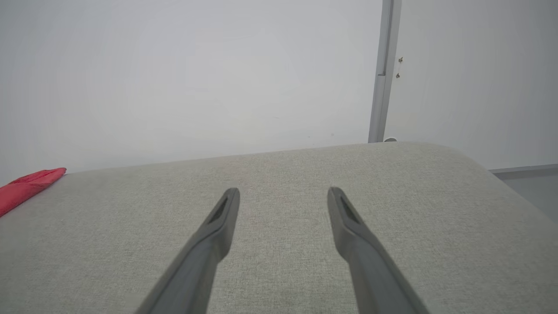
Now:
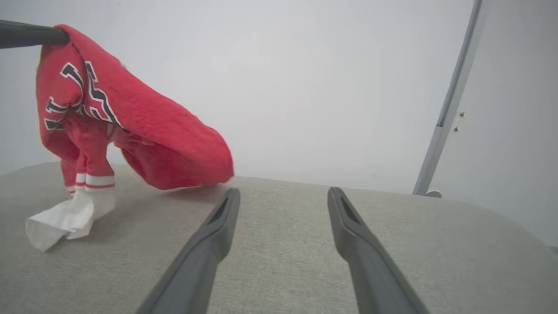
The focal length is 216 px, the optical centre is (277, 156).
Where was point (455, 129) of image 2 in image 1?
[397, 75]
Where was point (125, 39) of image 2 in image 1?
[55, 41]
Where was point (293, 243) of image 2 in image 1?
[249, 201]
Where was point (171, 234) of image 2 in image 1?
[137, 217]
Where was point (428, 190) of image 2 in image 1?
[384, 138]
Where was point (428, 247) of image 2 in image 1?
[366, 181]
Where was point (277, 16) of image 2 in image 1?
out of view
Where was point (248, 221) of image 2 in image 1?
[208, 192]
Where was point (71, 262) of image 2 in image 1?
[49, 260]
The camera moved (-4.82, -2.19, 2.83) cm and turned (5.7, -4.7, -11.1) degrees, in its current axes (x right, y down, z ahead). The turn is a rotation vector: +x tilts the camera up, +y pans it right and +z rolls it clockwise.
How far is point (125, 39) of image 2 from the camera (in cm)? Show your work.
Same point in image 1: (55, 41)
Lens distortion: too large to triangulate
Depth by eye ≈ 47.8 cm
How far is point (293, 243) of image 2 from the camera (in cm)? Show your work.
Same point in image 1: (249, 201)
Lens distortion: small
Corrected for the turn = (249, 201) rotated by (-5.7, 4.7, 11.1) degrees = (256, 219)
Parallax in x = 256 − 293 = -37 px
Pixels from centre = 256 − 277 = -21 px
Depth = (focal length × move right − pixels from centre × move ahead) / parallax = (216 × (-4.82) − (-21) × 2.83) / (-37) = (-1041.12 − (-59.43)) / (-37) = -981.69 / (-37) = 26.5 cm
